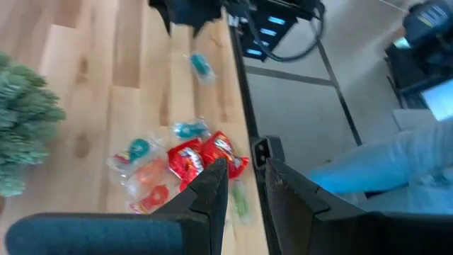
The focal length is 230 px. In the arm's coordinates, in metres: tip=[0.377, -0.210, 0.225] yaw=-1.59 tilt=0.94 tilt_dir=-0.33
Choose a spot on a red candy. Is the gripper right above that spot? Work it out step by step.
Red candy: at (217, 148)
Where the gripper would land: (167, 228)
Offset right in the picture ≈ 0.058 m
Offset up in the picture ≈ 0.115 m
Picture right, in the arm's axes = (cos(yaw), sin(yaw)) = (cos(-1.59), sin(-1.59)) = (-0.019, -1.000)
Picture up, in the arm's axes = (-sin(yaw), cos(yaw)) = (1.000, -0.019)
Move = offset right × picture right + offset up × picture up = 0.058 × (-0.019, -1.000) + 0.115 × (1.000, -0.019) = (0.114, -0.060) m
Goal = tip + move = (0.377, -0.210) + (0.114, -0.060) = (0.491, -0.270) m
Distance to move = √(0.114² + (-0.060)²) = 0.129 m
Lined up (within 0.02 m)? 0.129 ≥ 0.02, so no
